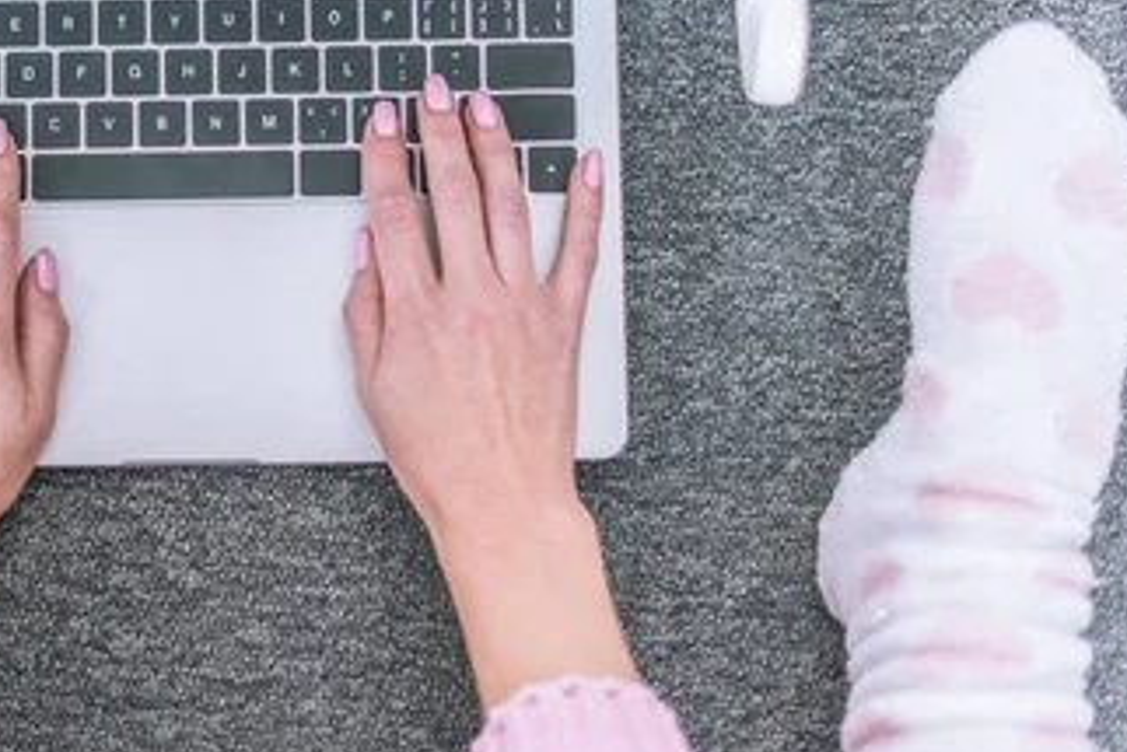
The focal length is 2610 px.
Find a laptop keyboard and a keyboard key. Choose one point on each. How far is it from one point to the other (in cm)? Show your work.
Laptop keyboard: at (190, 43), depth: about 91.6 cm
Keyboard key: at (162, 176), depth: about 91.2 cm
Gap across the image: about 4.8 cm
Depth gap = 91.6 - 91.2 = 0.4 cm
Straight-line distance = sqrt(gap across the image^2 + depth gap^2) = sqrt(4.8^2 + 0.4^2) = 4.8 cm
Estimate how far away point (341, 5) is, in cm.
91.5
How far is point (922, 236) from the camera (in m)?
0.95
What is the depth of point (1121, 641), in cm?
94.3
